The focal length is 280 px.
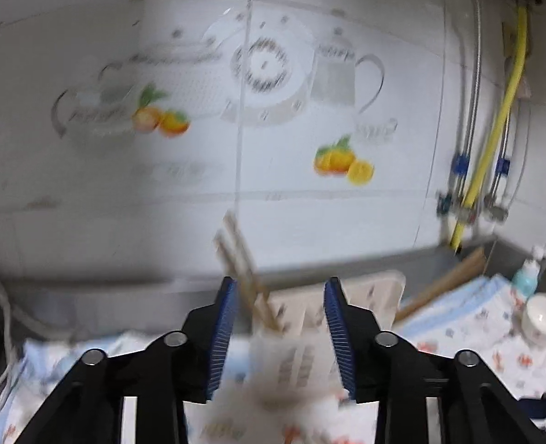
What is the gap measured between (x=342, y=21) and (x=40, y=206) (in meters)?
0.456

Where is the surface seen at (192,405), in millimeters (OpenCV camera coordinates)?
(-101, 228, 290)

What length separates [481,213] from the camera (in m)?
0.489

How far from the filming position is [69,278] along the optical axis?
0.317m

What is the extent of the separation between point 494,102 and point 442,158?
21.3 cm

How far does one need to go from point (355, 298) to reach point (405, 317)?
7.0cm

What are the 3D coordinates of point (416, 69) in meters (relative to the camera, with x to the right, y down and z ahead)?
(0.219, -0.232, 0.349)

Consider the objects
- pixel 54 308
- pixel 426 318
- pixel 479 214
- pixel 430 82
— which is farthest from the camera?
pixel 479 214

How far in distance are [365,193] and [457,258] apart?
0.311 metres

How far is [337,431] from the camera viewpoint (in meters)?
0.266

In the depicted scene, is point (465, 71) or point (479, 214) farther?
point (479, 214)

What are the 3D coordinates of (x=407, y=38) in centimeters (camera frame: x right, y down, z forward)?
(20.0, -27.3, 32.5)

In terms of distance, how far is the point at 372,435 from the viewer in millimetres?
256

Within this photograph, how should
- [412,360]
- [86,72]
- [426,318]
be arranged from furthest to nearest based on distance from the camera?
[426,318] > [86,72] > [412,360]

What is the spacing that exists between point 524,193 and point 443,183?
290 mm

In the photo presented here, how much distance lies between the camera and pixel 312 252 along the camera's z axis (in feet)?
1.368

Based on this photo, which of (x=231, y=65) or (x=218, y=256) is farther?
(x=218, y=256)

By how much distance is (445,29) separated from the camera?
332mm

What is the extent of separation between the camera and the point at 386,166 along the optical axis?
39.9cm

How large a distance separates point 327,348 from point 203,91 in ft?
1.009

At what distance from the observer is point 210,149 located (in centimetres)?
31.8

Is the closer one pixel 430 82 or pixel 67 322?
pixel 67 322

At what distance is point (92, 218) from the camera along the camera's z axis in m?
0.303
